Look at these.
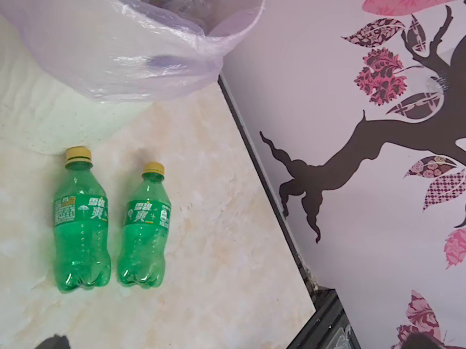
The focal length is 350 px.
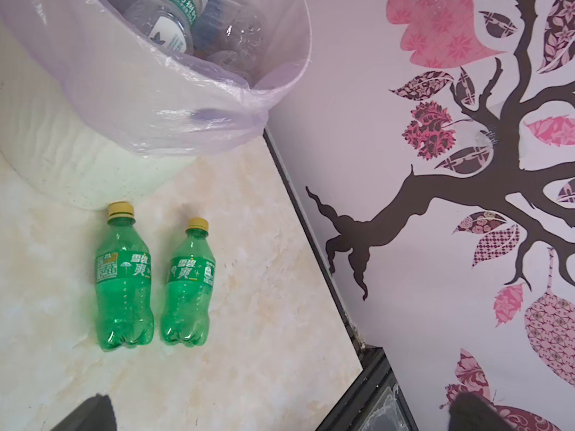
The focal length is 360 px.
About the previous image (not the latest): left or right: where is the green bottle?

Left

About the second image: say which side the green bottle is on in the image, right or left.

Left

